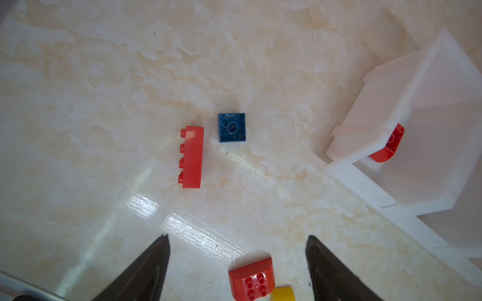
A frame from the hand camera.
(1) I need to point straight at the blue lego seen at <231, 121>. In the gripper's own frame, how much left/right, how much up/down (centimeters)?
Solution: Left 0.4cm and up 2.3cm
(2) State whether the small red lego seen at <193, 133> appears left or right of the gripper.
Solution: Left
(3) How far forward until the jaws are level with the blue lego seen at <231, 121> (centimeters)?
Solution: About 13.1cm
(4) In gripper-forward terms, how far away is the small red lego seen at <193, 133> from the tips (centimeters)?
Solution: About 11.1cm
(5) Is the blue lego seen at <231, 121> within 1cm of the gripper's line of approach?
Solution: Nope
